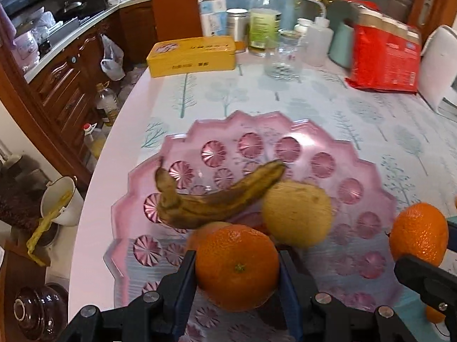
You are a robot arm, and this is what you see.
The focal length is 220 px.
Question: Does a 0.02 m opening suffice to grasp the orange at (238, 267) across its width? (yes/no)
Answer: no

